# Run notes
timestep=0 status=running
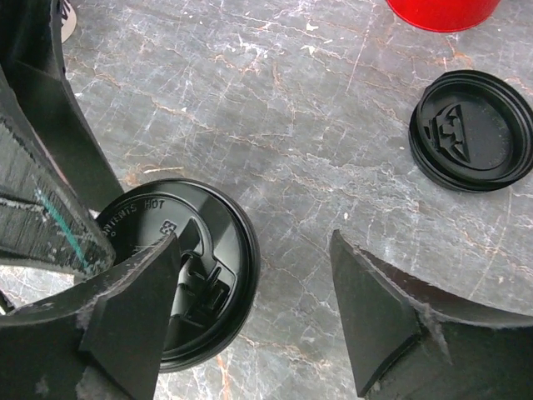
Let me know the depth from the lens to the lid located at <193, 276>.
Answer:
The distance between the lens and the lid located at <193, 276> is 6.4 inches.
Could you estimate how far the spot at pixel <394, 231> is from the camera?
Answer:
The spot at pixel <394, 231> lies at roughly 10.9 inches from the camera.
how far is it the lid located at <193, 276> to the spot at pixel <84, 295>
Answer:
The actual distance between the lid located at <193, 276> and the spot at pixel <84, 295> is close to 3.2 inches.
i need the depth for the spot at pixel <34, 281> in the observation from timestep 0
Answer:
The z-distance from the camera to the spot at pixel <34, 281> in the observation from timestep 0 is 11.2 inches.
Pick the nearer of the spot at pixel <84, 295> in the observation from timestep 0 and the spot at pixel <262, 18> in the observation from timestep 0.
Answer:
Of the spot at pixel <84, 295> in the observation from timestep 0 and the spot at pixel <262, 18> in the observation from timestep 0, the shallower in depth is the spot at pixel <84, 295> in the observation from timestep 0.
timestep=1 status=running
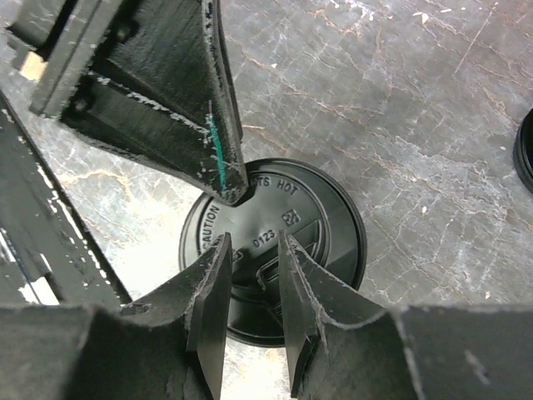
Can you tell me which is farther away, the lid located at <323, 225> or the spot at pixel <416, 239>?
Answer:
Between the lid located at <323, 225> and the spot at pixel <416, 239>, the more distant from the lens is the spot at pixel <416, 239>.
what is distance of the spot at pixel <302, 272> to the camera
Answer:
In this image, the depth of the spot at pixel <302, 272> is roughly 3.9 inches.
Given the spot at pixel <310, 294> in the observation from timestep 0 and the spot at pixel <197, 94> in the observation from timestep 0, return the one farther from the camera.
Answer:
Between the spot at pixel <310, 294> in the observation from timestep 0 and the spot at pixel <197, 94> in the observation from timestep 0, the greater distance from the camera belongs to the spot at pixel <197, 94> in the observation from timestep 0.
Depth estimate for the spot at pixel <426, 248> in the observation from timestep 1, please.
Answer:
The camera's distance to the spot at pixel <426, 248> in the observation from timestep 1 comes out to 10.5 inches.
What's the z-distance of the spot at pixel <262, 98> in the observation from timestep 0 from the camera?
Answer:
The camera's distance to the spot at pixel <262, 98> in the observation from timestep 0 comes out to 12.6 inches.
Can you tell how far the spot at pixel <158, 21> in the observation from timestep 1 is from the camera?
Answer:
The depth of the spot at pixel <158, 21> in the observation from timestep 1 is 4.7 inches.
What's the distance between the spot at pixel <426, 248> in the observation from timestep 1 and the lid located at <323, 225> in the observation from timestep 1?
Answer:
The Euclidean distance from the spot at pixel <426, 248> in the observation from timestep 1 to the lid located at <323, 225> in the observation from timestep 1 measures 5.6 inches.
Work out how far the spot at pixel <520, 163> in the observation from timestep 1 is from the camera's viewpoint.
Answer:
The depth at the spot at pixel <520, 163> in the observation from timestep 1 is 9.9 inches.
